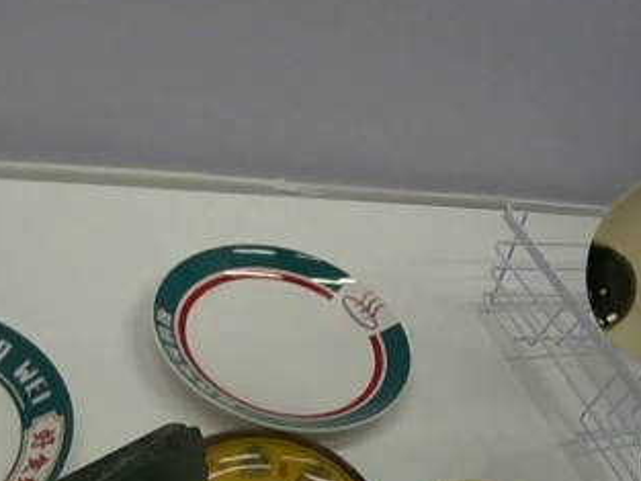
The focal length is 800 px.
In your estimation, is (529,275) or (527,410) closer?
(527,410)

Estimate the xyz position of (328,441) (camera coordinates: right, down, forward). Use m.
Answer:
(0.006, 0.143, 0.567)

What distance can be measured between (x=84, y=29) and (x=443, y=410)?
0.416 m

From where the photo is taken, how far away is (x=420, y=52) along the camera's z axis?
2.628 feet

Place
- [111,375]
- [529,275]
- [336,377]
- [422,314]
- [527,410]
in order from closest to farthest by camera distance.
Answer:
1. [111,375]
2. [336,377]
3. [527,410]
4. [422,314]
5. [529,275]

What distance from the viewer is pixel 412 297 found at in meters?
0.734

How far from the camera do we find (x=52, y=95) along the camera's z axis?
0.723 m

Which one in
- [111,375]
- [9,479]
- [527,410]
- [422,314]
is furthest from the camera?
[422,314]

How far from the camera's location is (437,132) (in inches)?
34.28

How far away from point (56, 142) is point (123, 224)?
0.355 ft

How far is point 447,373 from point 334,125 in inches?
11.48

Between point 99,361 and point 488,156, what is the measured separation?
20.39 inches

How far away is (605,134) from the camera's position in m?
0.948

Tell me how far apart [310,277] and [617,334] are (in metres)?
0.260

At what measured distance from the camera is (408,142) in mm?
867

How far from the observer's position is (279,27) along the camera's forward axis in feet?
2.438

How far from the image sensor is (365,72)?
0.797 metres

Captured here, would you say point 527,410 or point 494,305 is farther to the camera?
point 494,305

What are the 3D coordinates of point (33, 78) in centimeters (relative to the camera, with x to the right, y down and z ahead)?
(-22.6, -12.7, 71.0)

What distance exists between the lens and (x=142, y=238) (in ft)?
2.265

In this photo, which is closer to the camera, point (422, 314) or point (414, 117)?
point (422, 314)

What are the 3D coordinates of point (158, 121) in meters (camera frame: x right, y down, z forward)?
(-0.141, -0.104, 0.767)

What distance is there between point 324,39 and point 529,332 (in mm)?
329
